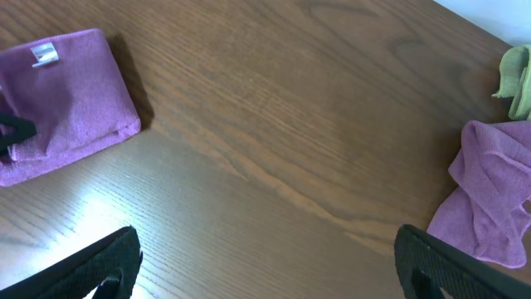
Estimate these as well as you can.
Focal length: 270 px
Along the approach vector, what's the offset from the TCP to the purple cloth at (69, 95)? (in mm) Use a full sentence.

In the pointing direction, the distance still to close between the jaws and the purple cloth at (69, 95) is 217 millimeters.

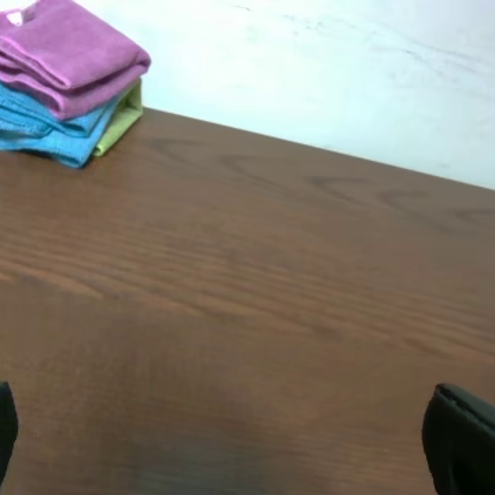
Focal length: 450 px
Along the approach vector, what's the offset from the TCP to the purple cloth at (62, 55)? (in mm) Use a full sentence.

In the pointing direction, the distance still to close between the jaws and the purple cloth at (62, 55) is 375 millimeters.

